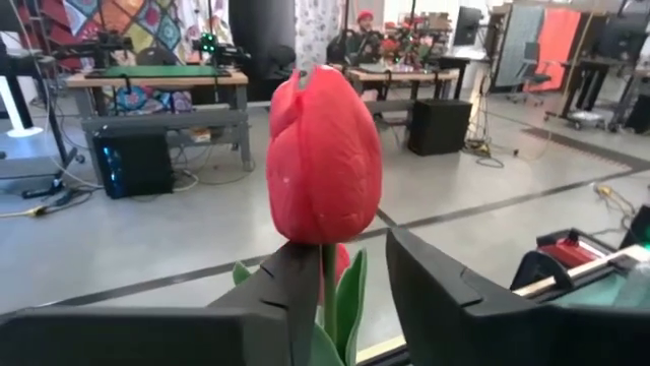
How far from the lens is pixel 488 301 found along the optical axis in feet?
0.198

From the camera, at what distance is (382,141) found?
4114 mm

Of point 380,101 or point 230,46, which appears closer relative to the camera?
point 230,46

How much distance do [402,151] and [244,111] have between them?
1.855m

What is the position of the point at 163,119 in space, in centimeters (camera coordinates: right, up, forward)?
(-131.7, 53.2, 262.6)

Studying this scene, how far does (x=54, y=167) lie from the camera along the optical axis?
2.698 meters

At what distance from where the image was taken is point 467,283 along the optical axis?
0.068 meters

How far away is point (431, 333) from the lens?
72 mm

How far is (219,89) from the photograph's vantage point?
2.974 m

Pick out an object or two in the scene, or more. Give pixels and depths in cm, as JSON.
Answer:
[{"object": "held red tulip", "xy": [324, 158], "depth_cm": 8.4}]

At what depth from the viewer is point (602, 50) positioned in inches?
190.08

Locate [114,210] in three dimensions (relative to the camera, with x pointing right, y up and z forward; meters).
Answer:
(-1.563, -0.185, 2.394)

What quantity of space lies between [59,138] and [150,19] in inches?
89.74

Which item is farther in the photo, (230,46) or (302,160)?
(230,46)

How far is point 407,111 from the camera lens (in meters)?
3.920

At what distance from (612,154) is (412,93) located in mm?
2638

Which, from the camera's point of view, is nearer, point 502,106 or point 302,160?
point 302,160

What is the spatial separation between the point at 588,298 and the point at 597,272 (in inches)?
3.39
